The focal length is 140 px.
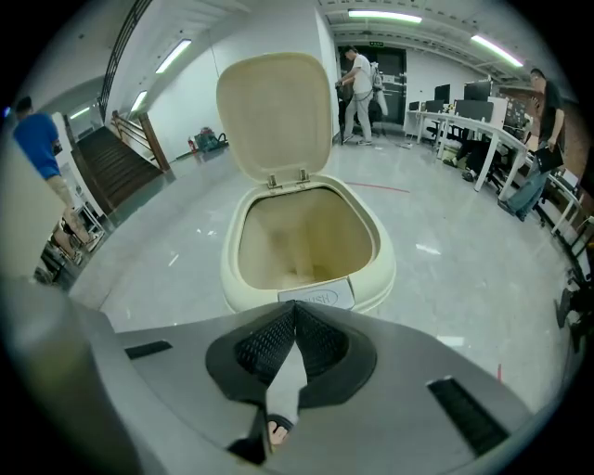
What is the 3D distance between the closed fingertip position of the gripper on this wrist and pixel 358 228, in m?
0.159

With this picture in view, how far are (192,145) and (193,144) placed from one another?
0.138ft

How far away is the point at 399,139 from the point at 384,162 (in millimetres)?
2267

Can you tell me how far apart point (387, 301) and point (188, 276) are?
89.9cm

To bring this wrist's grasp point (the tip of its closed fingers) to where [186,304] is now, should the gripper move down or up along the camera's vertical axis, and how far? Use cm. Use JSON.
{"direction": "down", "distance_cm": 25.8}

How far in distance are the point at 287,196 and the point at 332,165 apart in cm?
133.3

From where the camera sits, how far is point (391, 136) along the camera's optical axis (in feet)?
8.870

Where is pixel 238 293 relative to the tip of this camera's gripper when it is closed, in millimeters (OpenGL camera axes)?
(-52, -4, -21)

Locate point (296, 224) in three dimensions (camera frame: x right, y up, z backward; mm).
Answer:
(-2, 31, -362)

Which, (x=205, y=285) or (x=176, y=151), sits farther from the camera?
(x=176, y=151)

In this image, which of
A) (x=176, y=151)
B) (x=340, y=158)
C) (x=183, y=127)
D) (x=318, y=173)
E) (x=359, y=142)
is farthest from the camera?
(x=176, y=151)

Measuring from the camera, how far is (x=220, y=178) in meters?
1.475

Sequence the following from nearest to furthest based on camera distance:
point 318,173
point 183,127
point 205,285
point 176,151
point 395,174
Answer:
point 318,173
point 205,285
point 395,174
point 183,127
point 176,151

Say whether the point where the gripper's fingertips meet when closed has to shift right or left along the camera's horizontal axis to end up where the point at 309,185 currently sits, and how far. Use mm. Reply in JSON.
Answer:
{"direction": "right", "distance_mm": 33}

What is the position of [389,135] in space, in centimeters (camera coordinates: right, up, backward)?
(241.8, 263.0, -283.0)

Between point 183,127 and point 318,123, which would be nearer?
point 318,123

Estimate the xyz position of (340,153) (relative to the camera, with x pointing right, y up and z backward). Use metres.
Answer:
(0.581, 1.117, -1.699)

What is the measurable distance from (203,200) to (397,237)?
1.567 metres

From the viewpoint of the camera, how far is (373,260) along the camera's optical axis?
138mm

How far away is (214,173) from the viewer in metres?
1.390

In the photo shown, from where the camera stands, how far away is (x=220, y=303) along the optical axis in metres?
0.499

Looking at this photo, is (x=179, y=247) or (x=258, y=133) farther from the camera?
(x=179, y=247)

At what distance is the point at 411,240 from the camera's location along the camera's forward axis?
58.9 cm

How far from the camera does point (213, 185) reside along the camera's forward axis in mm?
1417

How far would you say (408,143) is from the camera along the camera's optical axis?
2.011 meters

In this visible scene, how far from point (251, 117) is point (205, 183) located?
1.497 meters

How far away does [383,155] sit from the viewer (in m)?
1.566
